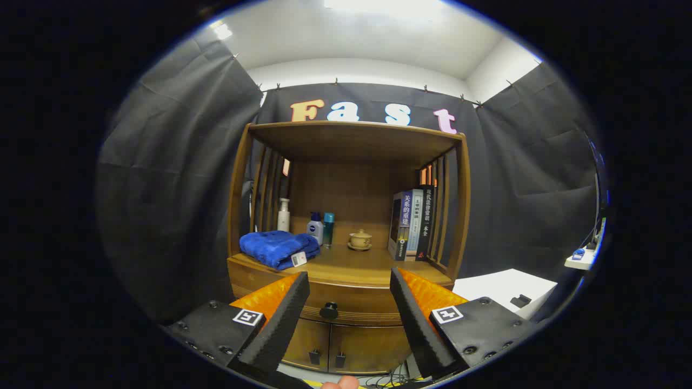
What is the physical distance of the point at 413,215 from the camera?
1.683 feet

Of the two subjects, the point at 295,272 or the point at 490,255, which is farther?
the point at 490,255

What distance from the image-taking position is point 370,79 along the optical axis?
1.231 metres

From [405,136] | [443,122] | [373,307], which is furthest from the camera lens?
[443,122]

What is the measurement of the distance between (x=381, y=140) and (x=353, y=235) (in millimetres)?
388

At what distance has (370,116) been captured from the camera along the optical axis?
1119 millimetres

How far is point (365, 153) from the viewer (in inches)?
22.07

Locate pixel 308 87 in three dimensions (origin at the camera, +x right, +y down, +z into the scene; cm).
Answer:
(-36.5, -113.4, 119.6)

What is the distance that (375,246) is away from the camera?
0.703m

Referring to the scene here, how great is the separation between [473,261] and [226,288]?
1.755 metres

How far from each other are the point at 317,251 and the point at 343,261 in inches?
3.27

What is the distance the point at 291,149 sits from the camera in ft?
1.833

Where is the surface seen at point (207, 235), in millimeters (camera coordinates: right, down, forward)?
(-871, 237, 789)

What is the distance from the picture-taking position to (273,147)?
1.757ft

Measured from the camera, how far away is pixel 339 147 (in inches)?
20.57

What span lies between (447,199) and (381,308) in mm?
362

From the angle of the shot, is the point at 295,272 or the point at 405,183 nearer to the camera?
the point at 295,272

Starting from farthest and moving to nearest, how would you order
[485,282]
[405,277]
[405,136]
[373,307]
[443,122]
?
[443,122] → [485,282] → [405,136] → [373,307] → [405,277]

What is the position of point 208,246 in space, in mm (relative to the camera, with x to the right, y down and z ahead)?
(-876, 317, 792)

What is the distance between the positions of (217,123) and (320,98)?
2.681ft

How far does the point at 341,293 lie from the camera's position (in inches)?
12.87

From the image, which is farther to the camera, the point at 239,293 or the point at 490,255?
the point at 490,255

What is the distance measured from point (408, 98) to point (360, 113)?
45.4 centimetres
